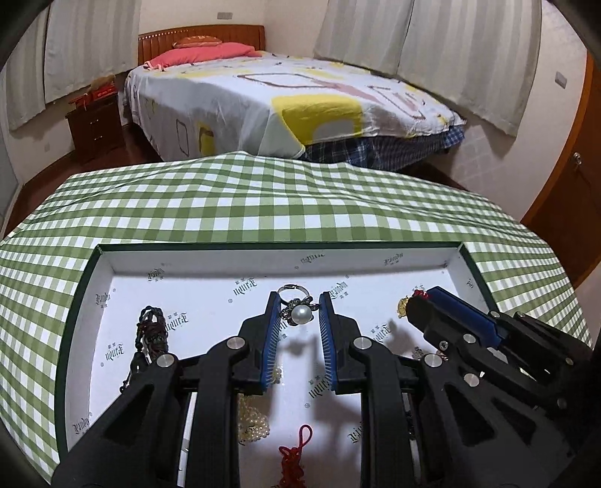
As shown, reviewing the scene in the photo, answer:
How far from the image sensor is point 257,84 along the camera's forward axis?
1.299 feet

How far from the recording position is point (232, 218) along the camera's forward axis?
21.5 cm

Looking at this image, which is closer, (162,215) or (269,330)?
(269,330)

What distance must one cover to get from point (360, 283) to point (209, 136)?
456 mm

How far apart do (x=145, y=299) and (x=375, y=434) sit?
17.6cm

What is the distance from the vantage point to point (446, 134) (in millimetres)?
969

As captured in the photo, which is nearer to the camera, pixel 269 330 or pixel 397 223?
pixel 269 330

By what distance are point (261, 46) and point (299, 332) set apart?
2821 millimetres

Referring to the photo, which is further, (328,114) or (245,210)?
(328,114)

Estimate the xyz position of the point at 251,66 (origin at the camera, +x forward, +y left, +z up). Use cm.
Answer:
(70.1, 19.2, 69.0)

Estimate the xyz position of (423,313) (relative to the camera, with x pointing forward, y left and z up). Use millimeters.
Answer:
(115, -70, -40)

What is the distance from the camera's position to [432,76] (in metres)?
1.006

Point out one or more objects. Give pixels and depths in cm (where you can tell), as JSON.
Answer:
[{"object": "red knot tassel", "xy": [295, 461]}, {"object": "bed", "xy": [300, 101], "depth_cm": 33.2}, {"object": "green checked cloth", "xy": [262, 202], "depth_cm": 22.9}, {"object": "white box tray", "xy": [262, 262], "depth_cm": 16.9}, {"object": "dark pendant necklace", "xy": [150, 330]}, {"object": "pearl ring", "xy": [298, 313]}]

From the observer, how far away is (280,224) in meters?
0.215

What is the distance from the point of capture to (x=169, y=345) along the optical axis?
0.130 metres

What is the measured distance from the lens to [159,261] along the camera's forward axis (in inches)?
6.06

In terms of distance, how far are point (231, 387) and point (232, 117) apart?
424 mm

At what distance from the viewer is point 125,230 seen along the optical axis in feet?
0.623
